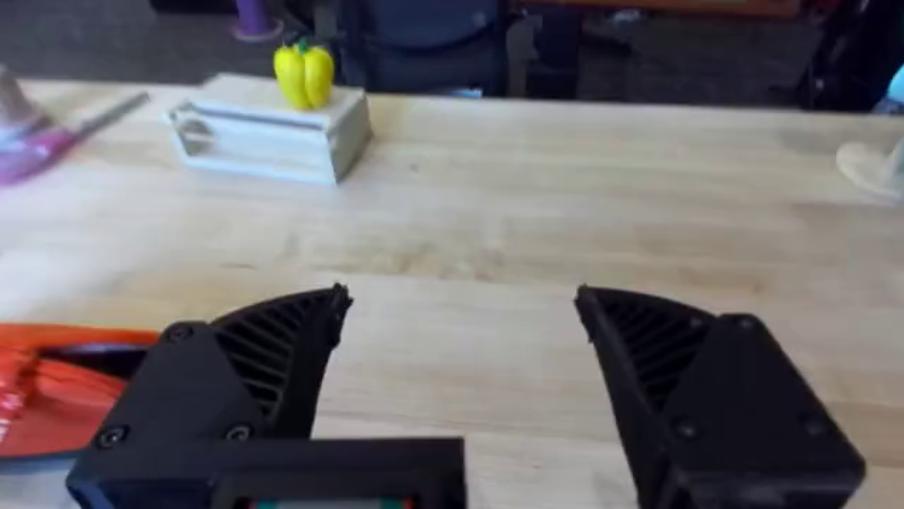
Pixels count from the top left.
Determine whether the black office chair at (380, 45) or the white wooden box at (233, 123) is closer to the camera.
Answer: the white wooden box
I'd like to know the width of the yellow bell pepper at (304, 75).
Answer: ~0.057 m
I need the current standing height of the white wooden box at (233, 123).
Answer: ~0.060 m
